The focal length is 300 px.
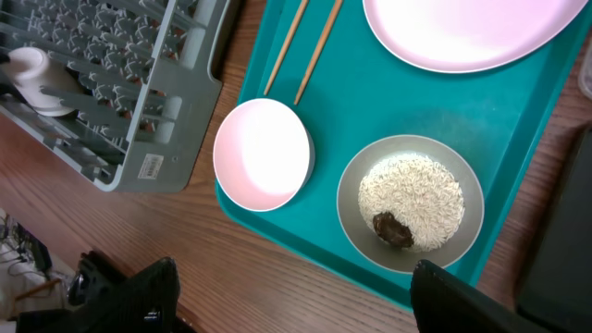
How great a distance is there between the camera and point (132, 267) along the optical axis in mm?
474

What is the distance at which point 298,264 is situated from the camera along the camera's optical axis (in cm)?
35.4

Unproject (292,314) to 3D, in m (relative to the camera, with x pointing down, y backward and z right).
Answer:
(0.178, -0.356, -0.001)

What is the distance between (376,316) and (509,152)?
207 millimetres

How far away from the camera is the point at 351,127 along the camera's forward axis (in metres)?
0.325

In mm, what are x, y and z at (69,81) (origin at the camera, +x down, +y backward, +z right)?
(-131, -464, -349)

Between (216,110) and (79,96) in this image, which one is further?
(79,96)

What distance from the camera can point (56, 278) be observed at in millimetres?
1980

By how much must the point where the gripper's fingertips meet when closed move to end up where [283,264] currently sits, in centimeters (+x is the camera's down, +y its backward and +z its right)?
(8.4, -26.7, -1.2)

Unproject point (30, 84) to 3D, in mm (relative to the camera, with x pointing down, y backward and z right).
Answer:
(-113, -417, -369)

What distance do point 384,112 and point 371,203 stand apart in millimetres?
94

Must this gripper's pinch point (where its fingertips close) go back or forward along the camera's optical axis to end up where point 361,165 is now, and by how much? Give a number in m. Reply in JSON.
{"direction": "forward", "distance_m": 0.196}

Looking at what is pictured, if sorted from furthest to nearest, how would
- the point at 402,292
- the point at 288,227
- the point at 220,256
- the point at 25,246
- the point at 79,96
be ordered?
the point at 25,246 > the point at 79,96 > the point at 220,256 > the point at 288,227 > the point at 402,292

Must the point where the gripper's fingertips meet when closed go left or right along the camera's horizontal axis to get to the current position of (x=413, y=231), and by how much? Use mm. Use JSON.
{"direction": "right", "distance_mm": 113}

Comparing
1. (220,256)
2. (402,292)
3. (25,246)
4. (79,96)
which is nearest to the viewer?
(402,292)

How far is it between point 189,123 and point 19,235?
2.631m

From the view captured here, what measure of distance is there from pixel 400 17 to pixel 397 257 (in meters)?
0.234

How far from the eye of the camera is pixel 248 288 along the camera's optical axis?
15.06 inches

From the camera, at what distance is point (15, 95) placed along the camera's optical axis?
473 millimetres

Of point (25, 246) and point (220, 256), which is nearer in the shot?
point (220, 256)

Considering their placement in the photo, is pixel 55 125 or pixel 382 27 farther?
pixel 55 125

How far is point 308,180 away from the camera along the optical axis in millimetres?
345

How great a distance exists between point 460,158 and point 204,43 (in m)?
0.297

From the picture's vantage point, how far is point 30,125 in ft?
1.381

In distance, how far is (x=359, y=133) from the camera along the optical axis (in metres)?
0.321

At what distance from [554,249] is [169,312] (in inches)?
11.76

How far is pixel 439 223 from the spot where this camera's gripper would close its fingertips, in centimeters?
22.1
